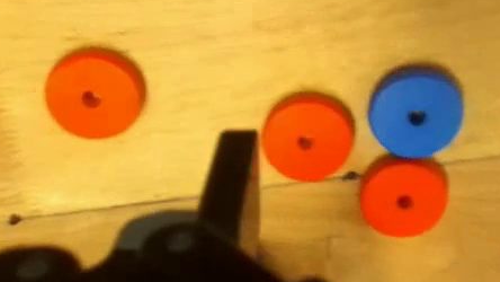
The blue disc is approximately 3.8 centimetres in width.
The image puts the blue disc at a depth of 32.7 centimetres.
